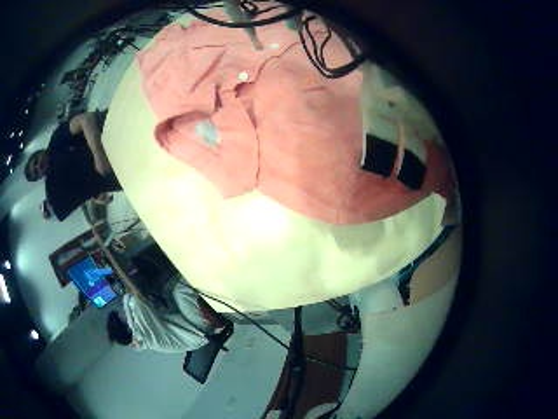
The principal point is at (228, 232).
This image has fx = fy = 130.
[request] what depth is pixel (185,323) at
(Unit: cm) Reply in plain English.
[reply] The distance from the camera to pixel (185,323) is 89.3 cm.
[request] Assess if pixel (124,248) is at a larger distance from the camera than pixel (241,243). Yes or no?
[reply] Yes
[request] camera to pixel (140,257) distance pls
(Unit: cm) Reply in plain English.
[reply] Pixel (140,257) sits 176.5 cm from the camera.
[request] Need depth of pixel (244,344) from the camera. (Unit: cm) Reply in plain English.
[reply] Along the camera's viewing axis, pixel (244,344) is 135.2 cm out.
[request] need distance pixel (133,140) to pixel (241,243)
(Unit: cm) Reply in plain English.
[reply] The Euclidean distance from pixel (133,140) to pixel (241,243) measures 34.0 cm.
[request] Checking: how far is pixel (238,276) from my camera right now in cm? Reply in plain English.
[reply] Pixel (238,276) appears at a camera distance of 26.3 cm.
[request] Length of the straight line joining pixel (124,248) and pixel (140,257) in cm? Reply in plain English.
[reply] Between pixel (124,248) and pixel (140,257), the distance is 103.1 cm.
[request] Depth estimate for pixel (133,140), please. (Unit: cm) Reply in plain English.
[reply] The picture puts pixel (133,140) at a depth of 22.1 cm.
